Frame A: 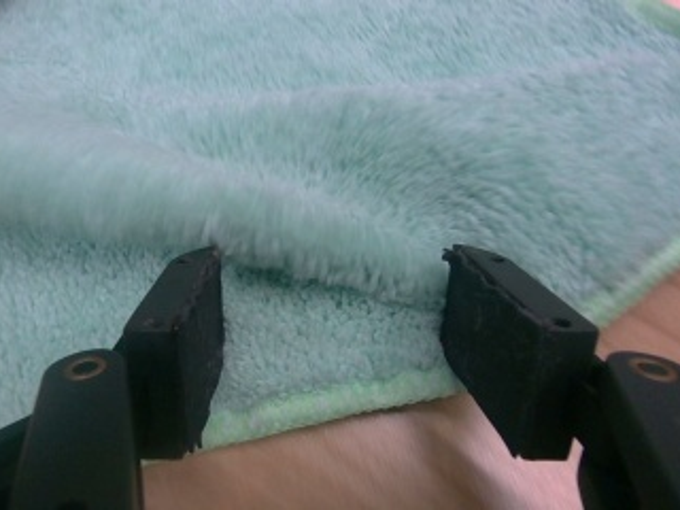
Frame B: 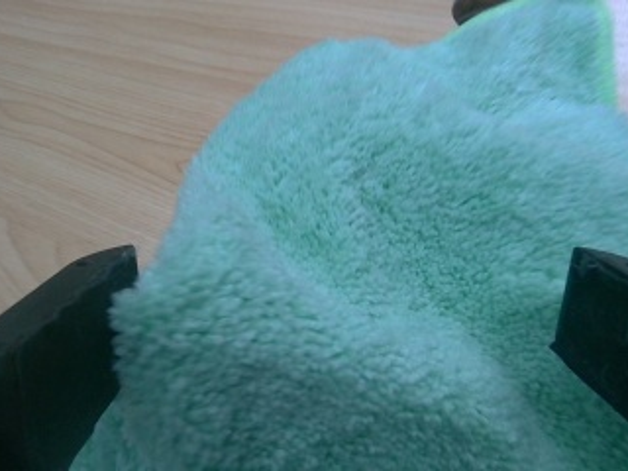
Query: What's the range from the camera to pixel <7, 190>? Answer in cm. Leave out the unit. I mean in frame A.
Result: 9.9
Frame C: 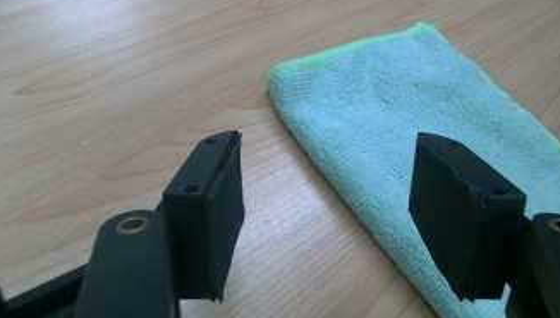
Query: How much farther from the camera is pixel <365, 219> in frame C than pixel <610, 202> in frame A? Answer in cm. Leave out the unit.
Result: 3.6
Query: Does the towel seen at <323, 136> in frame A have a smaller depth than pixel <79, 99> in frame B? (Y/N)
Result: Y.
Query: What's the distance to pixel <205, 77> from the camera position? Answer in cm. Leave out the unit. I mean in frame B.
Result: 20.5
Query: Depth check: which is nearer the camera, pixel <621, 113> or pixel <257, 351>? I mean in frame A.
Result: pixel <257, 351>
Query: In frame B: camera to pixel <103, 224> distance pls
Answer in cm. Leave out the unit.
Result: 16.7
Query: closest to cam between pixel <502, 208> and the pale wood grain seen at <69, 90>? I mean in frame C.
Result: pixel <502, 208>
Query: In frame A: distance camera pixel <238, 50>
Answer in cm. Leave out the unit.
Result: 15.1
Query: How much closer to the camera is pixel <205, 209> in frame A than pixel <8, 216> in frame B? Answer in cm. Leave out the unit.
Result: 7.4
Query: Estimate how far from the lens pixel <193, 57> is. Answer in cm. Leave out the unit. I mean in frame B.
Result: 21.5
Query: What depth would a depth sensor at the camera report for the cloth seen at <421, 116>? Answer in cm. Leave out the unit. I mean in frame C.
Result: 18.8
